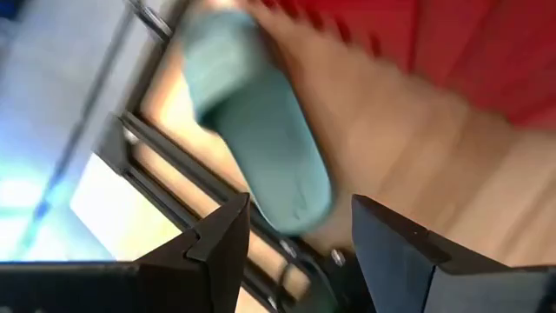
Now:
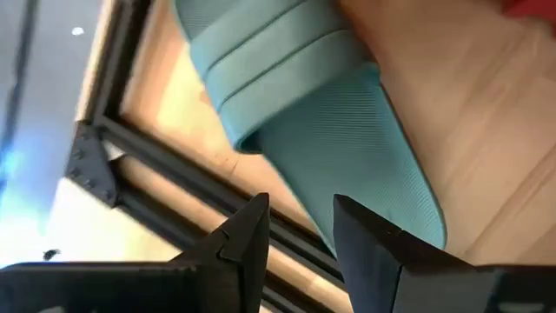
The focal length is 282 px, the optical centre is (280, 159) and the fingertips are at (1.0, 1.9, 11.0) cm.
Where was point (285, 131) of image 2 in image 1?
[234, 116]
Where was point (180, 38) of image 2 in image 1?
[182, 61]
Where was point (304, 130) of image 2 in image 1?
[248, 120]
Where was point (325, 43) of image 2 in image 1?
[251, 53]
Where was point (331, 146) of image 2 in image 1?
[263, 131]
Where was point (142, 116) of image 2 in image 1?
[154, 114]
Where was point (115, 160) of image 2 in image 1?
[131, 144]
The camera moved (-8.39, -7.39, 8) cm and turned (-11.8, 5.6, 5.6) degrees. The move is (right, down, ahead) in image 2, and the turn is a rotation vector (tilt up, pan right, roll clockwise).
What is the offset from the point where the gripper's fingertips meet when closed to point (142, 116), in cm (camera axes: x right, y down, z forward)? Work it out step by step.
Same point in image 1: (154, 114)
Lens distortion: small
With the camera's turn undone = (154, 114) rotated by (11.8, -5.6, -5.6) degrees = (104, 63)
Parallax in y = 63 - 116 = -53 px
Pixels from centre = 63 - 159 = -96 px
Depth = (focal length * move down - pixels from centre * move ahead) / parallax = (282 * (-7.39) - (-96) * 8) / (-53) = (-2083.98 - (-768)) / (-53) = -1315.98 / (-53) = 24.8 cm
Right of the camera = (x - centre x) * depth / focal length = (142 - 280) * 24.8 / 282 = -12.1 cm
Down from the camera = (y - centre y) * depth / focal length = (116 - 159) * 24.8 / 282 = -3.8 cm
From the fingertips = (right, down, depth) - fingertips = (-12.1, -3.8, 24.8) - (1.0, 1.9, 11.0) = (-13.1, -5.7, 13.8) cm
Would the fingertips close on that exact spot? no
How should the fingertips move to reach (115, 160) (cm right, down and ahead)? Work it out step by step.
Same point in image 1: (131, 144)
Lens distortion: small
With the camera's turn undone = (131, 144) rotated by (11.8, -5.6, -5.6) degrees = (85, 99)
Parallax in y = 99 - 160 = -61 px
Pixels from centre = 99 - 159 = -60 px
Depth = (focal length * move down - pixels from centre * move ahead) / parallax = (282 * (-7.39) - (-60) * 8) / (-61) = (-2083.98 - (-480)) / (-61) = -1603.98 / (-61) = 26.3 cm
Right of the camera = (x - centre x) * depth / focal length = (115 - 280) * 26.3 / 282 = -15.4 cm
Down from the camera = (y - centre y) * depth / focal length = (160 - 159) * 26.3 / 282 = 0.1 cm
From the fingertips = (right, down, depth) - fingertips = (-15.4, 0.1, 26.3) - (1.0, 1.9, 11.0) = (-16.4, -1.8, 15.3) cm
Would the fingertips close on that exact spot? no
